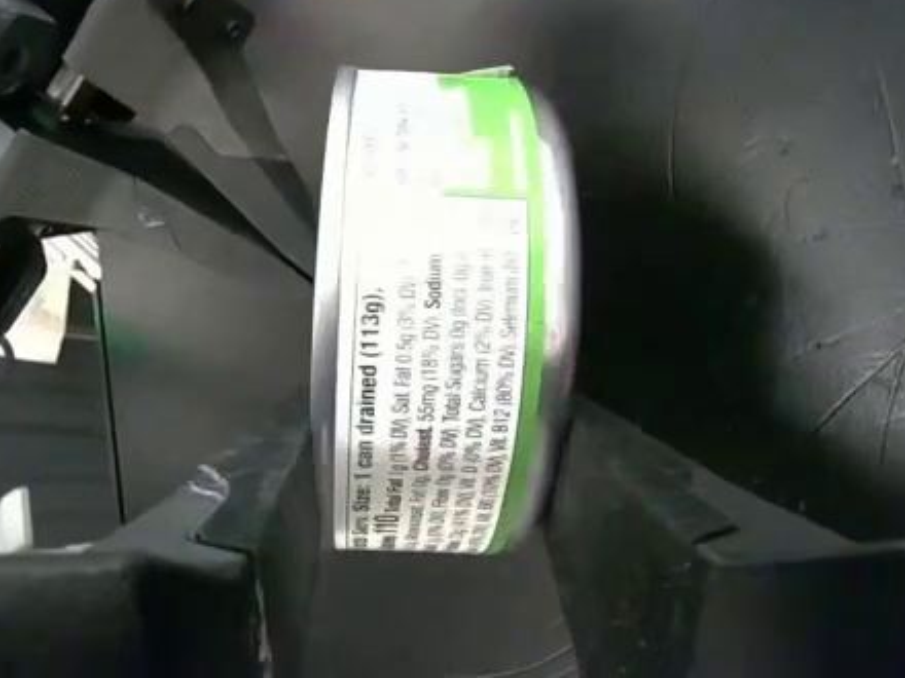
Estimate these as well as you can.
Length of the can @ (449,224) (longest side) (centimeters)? 7.2 cm
